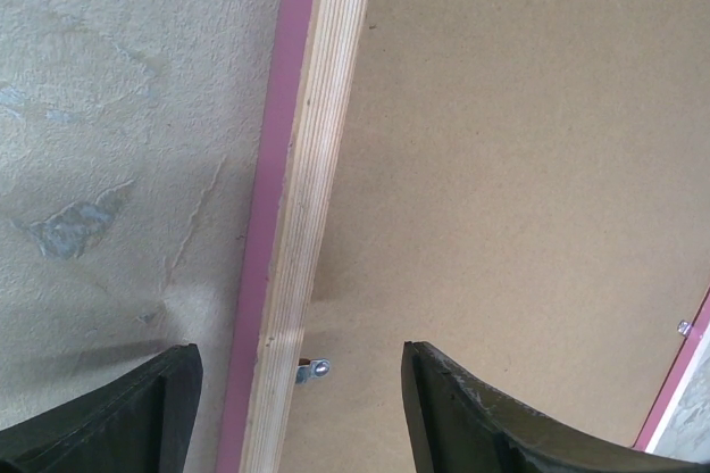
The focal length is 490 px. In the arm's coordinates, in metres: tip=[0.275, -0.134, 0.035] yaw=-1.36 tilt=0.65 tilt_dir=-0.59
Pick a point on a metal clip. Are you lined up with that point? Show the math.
Metal clip: at (311, 368)
Spot straight below the gripper: (289, 339)
Error right in the picture ≈ 0.015 m
Error up in the picture ≈ -0.023 m
Picture right, in the arm's axes = (cos(yaw), sin(yaw)) = (cos(-1.36), sin(-1.36)) = (0.209, -0.978)
Picture up, in the arm's axes = (-sin(yaw), cos(yaw)) = (0.978, 0.209)
Move = error right * picture right + error up * picture up = 0.015 * (0.209, -0.978) + (-0.023) * (0.978, 0.209) = (-0.019, -0.019) m
New position = tip + move = (0.275, -0.134) + (-0.019, -0.019) = (0.256, -0.153) m
Length of the move = sqrt((-0.019)^2 + (-0.019)^2) = 0.027 m
Lined up (within 0.02 m)? 0.027 >= 0.02, so no
